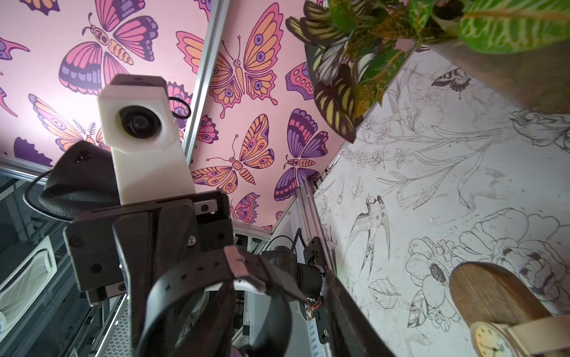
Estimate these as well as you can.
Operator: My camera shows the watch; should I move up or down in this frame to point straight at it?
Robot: down
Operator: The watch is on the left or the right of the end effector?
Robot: right
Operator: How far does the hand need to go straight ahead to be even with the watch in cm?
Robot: 1.4 cm
